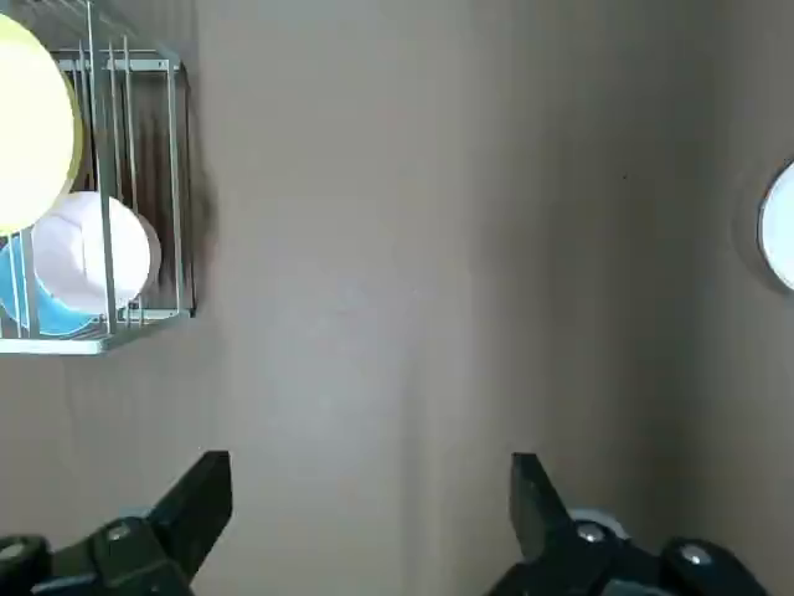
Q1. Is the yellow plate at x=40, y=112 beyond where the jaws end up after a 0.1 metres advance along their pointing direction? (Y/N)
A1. Y.

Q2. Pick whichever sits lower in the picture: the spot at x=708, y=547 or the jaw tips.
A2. The spot at x=708, y=547.

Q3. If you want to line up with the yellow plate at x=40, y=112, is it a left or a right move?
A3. left

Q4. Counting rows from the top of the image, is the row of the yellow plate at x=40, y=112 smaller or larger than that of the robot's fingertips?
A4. Smaller.

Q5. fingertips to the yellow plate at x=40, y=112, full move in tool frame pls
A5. Left: 0.297 metres, up: 0.179 metres, forward: 0.263 metres.

